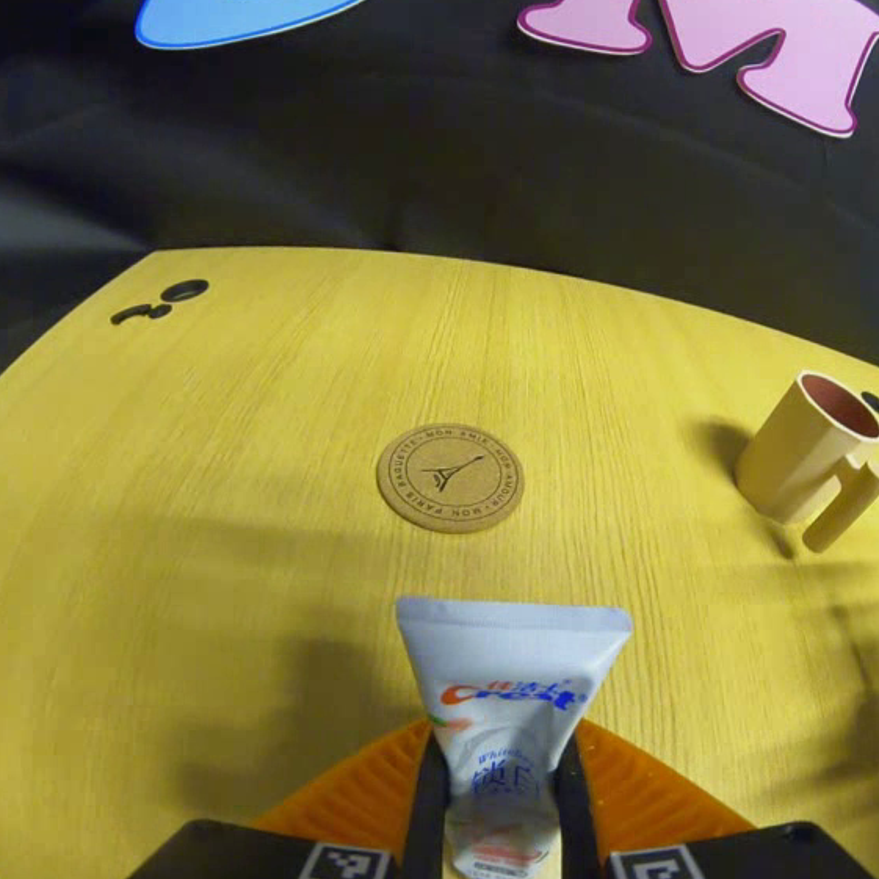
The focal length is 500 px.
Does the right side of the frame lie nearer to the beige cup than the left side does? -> Yes.
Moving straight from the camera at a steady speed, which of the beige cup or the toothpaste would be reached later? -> The beige cup.
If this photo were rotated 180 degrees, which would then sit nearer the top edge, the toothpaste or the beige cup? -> The toothpaste.
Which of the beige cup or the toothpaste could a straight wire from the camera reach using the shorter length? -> The toothpaste.
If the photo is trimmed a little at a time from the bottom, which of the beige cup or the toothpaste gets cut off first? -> The toothpaste.
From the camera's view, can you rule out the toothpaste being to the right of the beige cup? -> Yes.
